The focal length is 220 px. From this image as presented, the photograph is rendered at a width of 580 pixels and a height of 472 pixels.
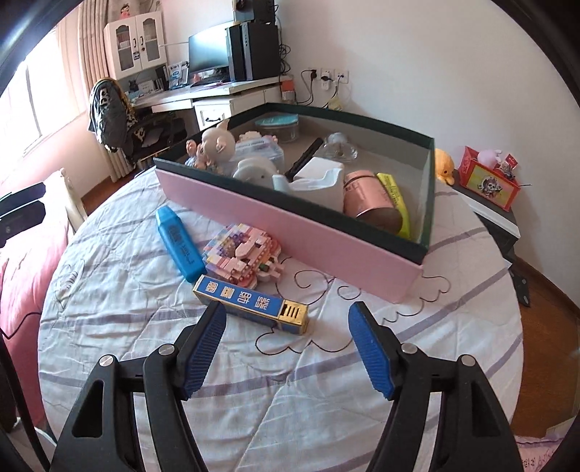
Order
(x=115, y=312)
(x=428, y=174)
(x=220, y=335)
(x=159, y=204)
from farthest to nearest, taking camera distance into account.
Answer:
(x=159, y=204)
(x=428, y=174)
(x=115, y=312)
(x=220, y=335)

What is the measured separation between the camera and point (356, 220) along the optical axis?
0.12m

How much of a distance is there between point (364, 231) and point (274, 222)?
6.7cm

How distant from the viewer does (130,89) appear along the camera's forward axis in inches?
54.28

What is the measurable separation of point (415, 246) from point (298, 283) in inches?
3.45

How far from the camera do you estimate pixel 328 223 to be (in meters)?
0.14

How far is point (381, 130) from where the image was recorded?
0.27 meters

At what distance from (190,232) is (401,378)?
0.21 metres

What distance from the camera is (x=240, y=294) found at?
14.2 centimetres

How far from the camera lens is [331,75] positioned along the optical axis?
993 millimetres

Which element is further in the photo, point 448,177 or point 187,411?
point 448,177

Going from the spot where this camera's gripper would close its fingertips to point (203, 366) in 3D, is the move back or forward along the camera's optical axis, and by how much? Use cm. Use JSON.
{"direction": "back", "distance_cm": 5.2}

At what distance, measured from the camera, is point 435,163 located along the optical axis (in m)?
0.19

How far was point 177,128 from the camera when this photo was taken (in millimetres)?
1476

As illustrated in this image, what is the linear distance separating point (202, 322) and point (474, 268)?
0.754ft

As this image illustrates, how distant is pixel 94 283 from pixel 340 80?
4.592 ft

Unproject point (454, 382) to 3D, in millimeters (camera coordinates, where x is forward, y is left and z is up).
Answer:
(53, -62, -49)

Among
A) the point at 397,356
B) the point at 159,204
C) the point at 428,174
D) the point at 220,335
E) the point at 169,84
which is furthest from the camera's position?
the point at 169,84

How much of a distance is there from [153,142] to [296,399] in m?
1.89

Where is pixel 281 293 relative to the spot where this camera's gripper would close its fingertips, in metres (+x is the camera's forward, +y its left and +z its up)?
(0.031, 0.004, 0.004)

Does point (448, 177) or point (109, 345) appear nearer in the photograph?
point (109, 345)

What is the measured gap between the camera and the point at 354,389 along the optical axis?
0.363 ft

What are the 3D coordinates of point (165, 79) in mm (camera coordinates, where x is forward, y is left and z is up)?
(1563, 1252, 1760)

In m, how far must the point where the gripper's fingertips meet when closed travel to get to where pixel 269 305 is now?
0.01

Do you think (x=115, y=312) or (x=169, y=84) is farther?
(x=169, y=84)

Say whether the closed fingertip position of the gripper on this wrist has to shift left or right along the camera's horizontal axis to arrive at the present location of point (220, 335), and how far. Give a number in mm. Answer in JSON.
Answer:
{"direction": "left", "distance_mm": 33}

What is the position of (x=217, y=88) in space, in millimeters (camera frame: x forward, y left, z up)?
(901, 356, 833)
